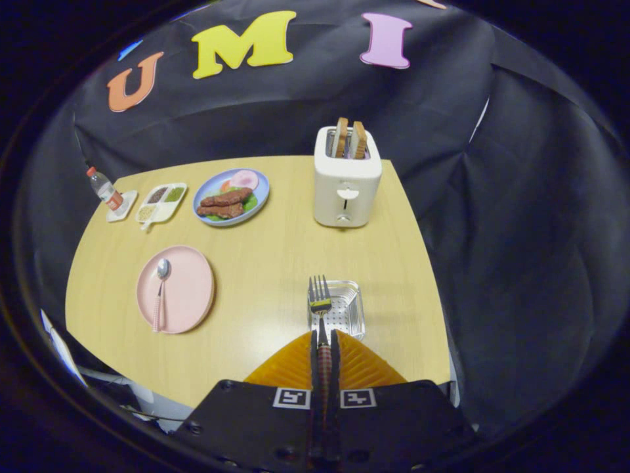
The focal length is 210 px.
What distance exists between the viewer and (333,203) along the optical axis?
40.6 cm

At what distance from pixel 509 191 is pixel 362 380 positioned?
0.764m

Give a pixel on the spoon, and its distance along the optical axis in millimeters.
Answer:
[159, 288], 350 millimeters

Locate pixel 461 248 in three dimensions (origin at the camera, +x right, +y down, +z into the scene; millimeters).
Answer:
(613, 55, 738)

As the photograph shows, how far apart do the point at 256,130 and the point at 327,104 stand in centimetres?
27.1

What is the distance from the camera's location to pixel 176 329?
29.9 centimetres

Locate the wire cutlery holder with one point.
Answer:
(347, 309)

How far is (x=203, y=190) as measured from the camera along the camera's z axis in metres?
0.520

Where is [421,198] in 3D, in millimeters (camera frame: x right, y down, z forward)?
(502, -214, 900)

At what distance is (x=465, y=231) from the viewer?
704 millimetres

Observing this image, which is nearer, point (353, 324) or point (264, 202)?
point (353, 324)

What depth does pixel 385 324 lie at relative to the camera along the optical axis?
338mm

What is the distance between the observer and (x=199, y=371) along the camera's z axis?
25.9 centimetres

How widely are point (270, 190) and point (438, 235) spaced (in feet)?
2.625

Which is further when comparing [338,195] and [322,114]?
[322,114]

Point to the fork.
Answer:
[319,304]

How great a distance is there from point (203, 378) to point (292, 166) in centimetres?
66.9

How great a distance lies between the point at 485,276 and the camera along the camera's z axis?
1.942 feet

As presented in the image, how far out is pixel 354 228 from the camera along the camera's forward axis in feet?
1.569

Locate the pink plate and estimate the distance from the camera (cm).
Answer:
(189,288), 36.2 cm

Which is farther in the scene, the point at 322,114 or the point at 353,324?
the point at 322,114
